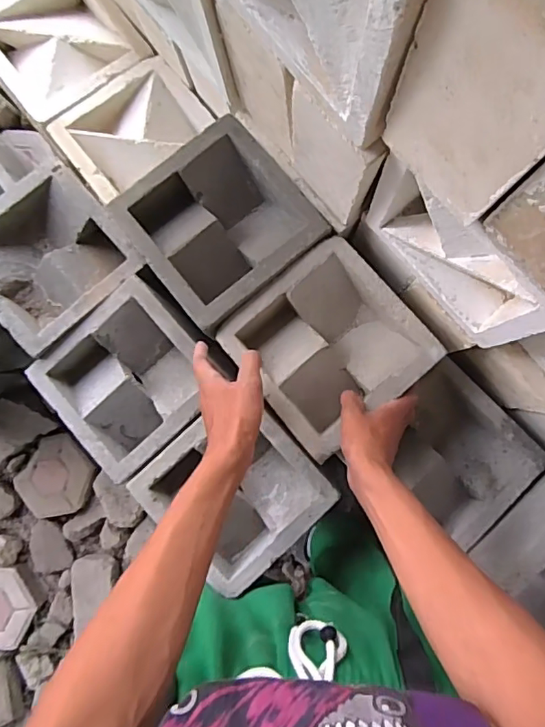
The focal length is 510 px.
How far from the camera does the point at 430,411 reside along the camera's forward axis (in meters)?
0.698

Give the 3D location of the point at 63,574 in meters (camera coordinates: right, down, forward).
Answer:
(-0.527, 0.530, 1.406)

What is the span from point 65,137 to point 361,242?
44.3 centimetres

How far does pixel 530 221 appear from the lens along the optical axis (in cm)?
32.0

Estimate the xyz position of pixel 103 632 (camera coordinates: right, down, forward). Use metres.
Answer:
(-0.119, 0.190, 0.397)

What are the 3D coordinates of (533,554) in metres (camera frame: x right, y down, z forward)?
(0.280, 0.203, 0.554)

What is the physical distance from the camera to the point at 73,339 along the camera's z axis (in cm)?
71.3

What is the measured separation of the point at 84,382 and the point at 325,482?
0.361 metres

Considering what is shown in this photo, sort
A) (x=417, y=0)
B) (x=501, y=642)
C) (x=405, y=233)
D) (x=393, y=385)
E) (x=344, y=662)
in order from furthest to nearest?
(x=393, y=385), (x=405, y=233), (x=344, y=662), (x=501, y=642), (x=417, y=0)

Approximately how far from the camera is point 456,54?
0.254m

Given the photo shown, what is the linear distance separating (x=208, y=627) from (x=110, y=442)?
28.0 cm

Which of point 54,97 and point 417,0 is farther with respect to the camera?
point 54,97

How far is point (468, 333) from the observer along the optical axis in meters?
0.563

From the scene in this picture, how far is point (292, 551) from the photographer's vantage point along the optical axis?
4.491 feet

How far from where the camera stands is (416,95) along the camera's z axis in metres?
0.306

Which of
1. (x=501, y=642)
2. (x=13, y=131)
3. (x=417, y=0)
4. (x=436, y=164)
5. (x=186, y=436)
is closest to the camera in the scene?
(x=417, y=0)

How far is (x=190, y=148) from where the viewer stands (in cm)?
62.1

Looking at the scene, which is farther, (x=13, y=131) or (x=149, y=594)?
(x=13, y=131)

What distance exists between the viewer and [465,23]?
233 mm

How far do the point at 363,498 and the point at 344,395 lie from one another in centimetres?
12.7

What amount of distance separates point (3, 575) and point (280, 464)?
101.6 cm

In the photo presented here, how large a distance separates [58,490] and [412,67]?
1347 mm

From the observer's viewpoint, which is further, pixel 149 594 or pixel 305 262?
pixel 305 262
